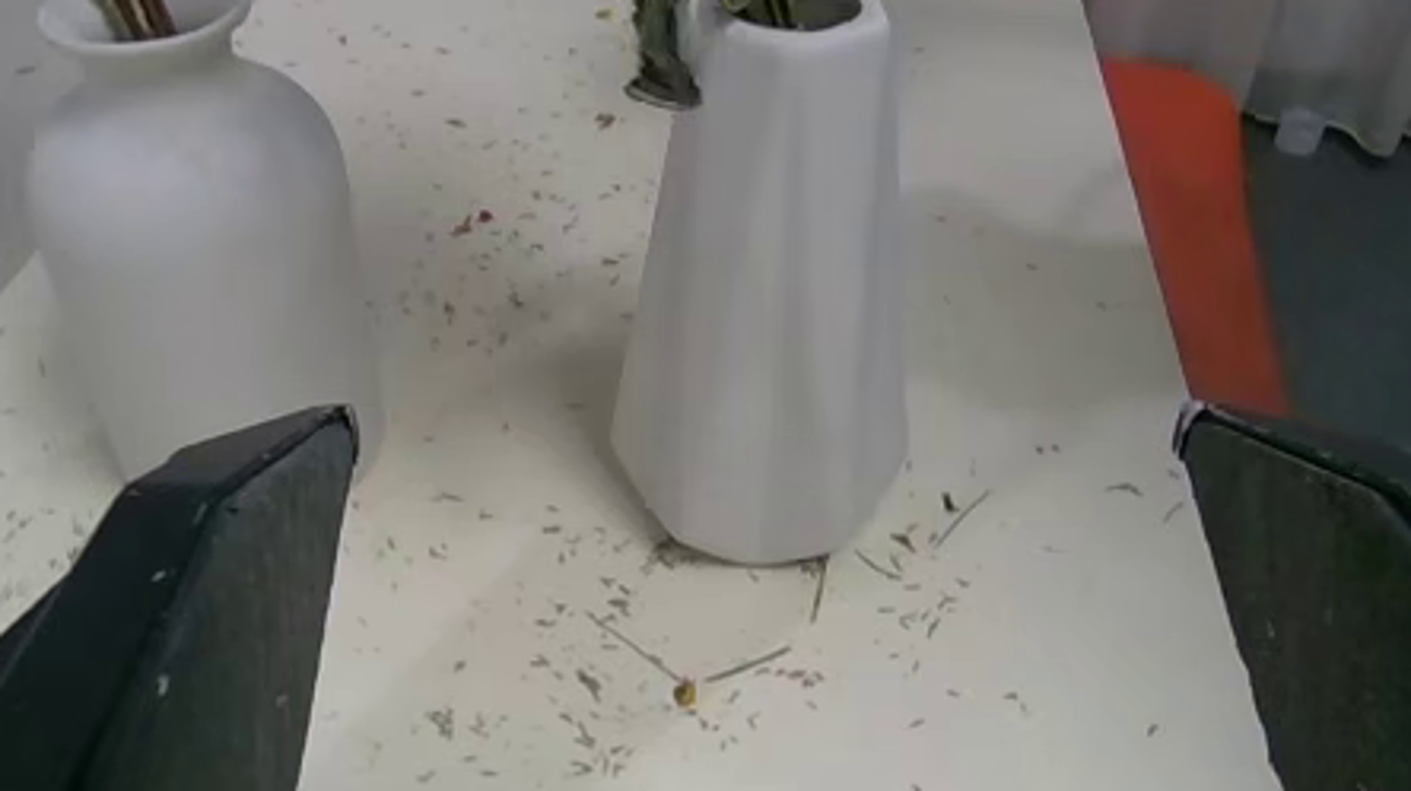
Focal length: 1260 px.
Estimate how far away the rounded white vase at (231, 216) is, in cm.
28.1
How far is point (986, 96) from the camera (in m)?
0.513
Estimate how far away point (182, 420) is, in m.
0.299
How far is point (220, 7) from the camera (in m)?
0.283
